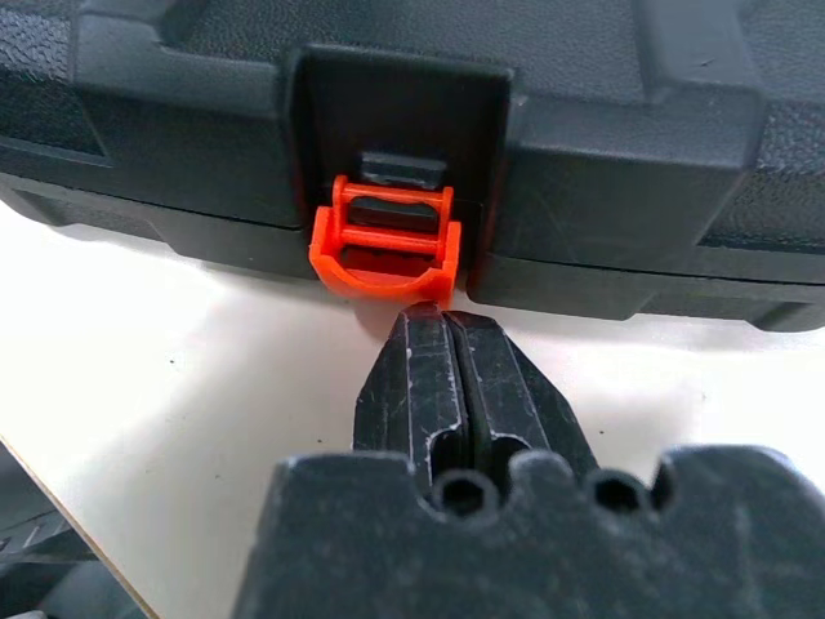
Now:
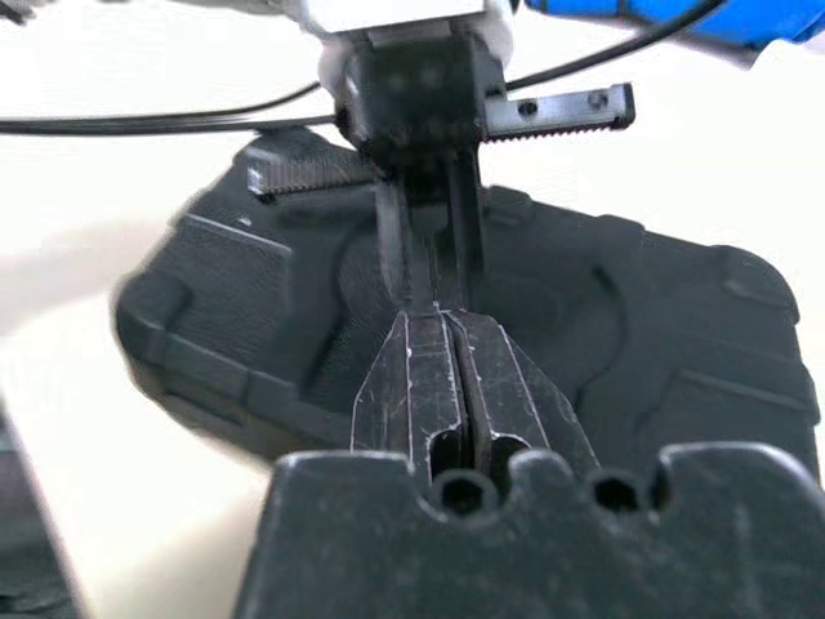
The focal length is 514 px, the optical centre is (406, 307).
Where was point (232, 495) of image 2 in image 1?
[143, 254]
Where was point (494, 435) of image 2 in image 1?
on the gripper
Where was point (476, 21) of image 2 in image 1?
out of view
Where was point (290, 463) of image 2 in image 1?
on the gripper
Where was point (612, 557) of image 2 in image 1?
on the gripper
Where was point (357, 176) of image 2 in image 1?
out of view
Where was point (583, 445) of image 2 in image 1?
on the gripper
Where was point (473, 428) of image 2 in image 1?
on the gripper
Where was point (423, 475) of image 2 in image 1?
on the gripper
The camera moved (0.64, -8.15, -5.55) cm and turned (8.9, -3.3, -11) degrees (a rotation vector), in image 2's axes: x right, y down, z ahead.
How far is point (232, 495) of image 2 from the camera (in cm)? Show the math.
In image 1: (143, 254)
Lens distortion: small
With the camera's turn undone = (143, 254) rotated by (-8.9, 3.3, 11) degrees = (189, 289)
Shift in y = 289 − 495 = -206 px
Pixels from centre = 289 − 307 = -18 px
Depth = (focal length × move down − pixels from centre × move ahead) ÷ shift = (514 × (-8.15) − (-18) × (-5.55)) ÷ (-206) = (-4189.1 − 99.9) ÷ (-206) = -4289 ÷ (-206) = 20.8 cm
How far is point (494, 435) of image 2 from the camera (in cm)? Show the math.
In image 1: it moves with the camera, so can't triangulate
Estimated depth ≈ 6.1 cm
